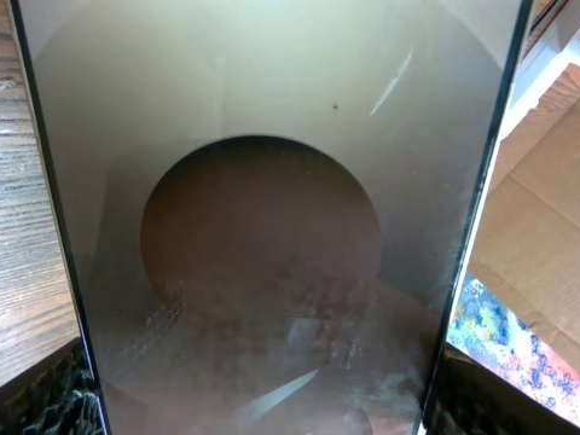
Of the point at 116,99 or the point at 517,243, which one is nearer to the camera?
the point at 116,99

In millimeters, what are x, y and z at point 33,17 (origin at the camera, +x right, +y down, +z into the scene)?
(-40, -31, 58)

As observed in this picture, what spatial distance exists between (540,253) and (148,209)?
2.927 feet

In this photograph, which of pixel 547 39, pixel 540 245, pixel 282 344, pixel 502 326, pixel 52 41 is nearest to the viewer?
pixel 52 41

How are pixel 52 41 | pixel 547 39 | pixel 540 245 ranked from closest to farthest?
pixel 52 41 → pixel 547 39 → pixel 540 245

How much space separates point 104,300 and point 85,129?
35 millimetres

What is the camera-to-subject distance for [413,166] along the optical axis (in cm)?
6.7

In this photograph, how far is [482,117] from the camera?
6.4 cm

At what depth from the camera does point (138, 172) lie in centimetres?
6.8

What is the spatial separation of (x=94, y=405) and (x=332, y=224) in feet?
0.22

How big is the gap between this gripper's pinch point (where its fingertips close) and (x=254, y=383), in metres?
0.008

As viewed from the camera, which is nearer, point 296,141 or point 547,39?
point 296,141

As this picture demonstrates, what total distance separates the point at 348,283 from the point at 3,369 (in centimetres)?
25.2

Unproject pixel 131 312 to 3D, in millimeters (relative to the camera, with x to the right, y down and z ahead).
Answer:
(-33, 20, 80)

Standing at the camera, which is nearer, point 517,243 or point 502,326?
point 517,243

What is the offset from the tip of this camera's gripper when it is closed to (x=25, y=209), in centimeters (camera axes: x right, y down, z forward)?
(-10.6, -3.7, 6.5)

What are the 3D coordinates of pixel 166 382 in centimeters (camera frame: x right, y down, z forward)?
(-2.8, 3.8, 8.8)

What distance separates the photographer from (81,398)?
7.9 centimetres

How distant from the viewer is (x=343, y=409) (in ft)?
0.30

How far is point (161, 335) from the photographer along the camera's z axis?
8.3 cm

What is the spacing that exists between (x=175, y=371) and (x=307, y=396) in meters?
0.03

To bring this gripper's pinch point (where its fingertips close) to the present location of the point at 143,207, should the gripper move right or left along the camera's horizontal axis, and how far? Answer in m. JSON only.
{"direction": "left", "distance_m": 0.020}

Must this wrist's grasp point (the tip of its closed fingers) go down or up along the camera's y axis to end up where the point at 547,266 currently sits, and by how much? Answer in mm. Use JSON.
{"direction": "down", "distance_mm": 62}

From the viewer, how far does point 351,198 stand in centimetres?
7.0

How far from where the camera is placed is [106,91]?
6.3 cm

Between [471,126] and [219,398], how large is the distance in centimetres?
7.7

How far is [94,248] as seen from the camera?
7.5 cm
